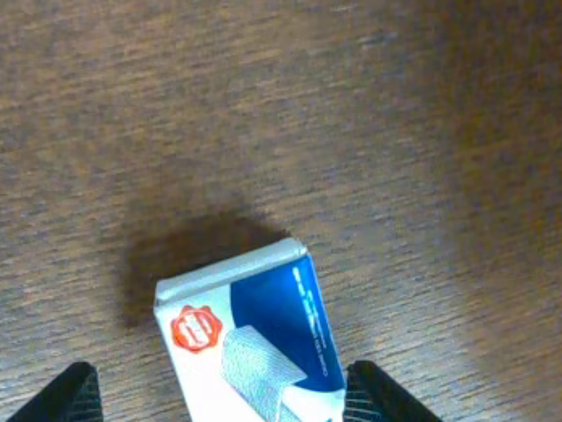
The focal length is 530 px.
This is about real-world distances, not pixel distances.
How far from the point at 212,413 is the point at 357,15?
0.084 m

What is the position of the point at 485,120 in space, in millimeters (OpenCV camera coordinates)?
(43, -19, 117)

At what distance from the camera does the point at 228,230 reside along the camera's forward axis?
110 mm

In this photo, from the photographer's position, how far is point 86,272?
106mm

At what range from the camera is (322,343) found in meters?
0.101

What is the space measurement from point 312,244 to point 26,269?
2.37 inches

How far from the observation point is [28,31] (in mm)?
97

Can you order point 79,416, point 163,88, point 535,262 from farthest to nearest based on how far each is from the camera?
point 535,262 → point 163,88 → point 79,416

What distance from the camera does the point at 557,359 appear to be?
0.129 metres

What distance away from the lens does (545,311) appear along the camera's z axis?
0.126m

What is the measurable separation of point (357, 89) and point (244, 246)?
0.133 feet

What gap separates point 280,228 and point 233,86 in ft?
0.102

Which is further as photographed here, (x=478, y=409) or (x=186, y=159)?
(x=478, y=409)

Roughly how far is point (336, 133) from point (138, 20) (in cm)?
4.6

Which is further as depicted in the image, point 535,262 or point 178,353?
point 535,262

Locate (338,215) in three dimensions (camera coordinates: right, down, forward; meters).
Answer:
(0.012, 0.001, 0.114)

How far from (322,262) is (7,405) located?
0.074 meters

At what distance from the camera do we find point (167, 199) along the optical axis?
0.107 meters

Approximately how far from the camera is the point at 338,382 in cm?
10.3

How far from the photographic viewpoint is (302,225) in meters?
0.113

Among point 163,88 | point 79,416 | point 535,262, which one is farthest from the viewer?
point 535,262

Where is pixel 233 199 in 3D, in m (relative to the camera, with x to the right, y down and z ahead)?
(-0.010, -0.002, 0.110)
